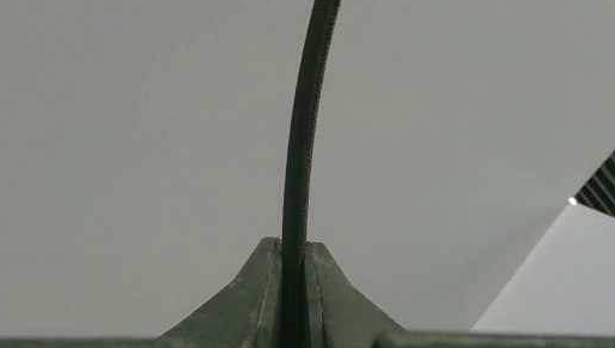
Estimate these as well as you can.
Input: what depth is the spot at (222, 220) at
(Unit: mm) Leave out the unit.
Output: 486
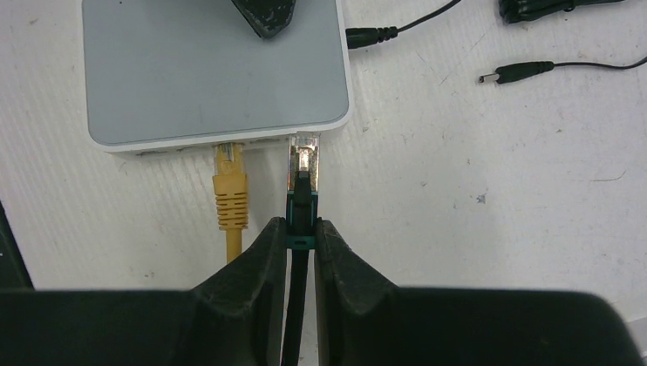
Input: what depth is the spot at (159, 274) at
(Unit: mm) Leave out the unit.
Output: 179
